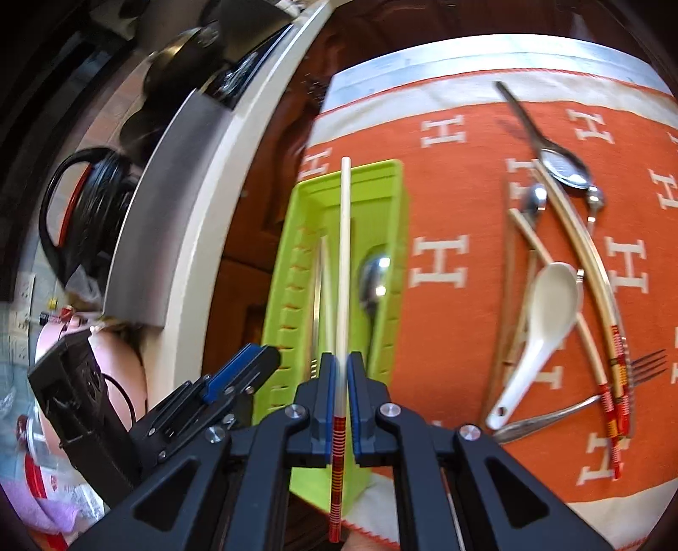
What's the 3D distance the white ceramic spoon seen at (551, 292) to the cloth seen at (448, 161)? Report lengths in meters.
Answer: Just about 0.153 m.
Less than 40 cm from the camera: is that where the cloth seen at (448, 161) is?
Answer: yes
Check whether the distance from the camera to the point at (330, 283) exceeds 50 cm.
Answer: no
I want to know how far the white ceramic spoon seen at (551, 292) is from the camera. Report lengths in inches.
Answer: Somewhere near 5.3 in.
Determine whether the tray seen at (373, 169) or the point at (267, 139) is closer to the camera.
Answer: The tray seen at (373, 169) is nearer.
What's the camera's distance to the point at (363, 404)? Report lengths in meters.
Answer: Approximately 0.083 m.
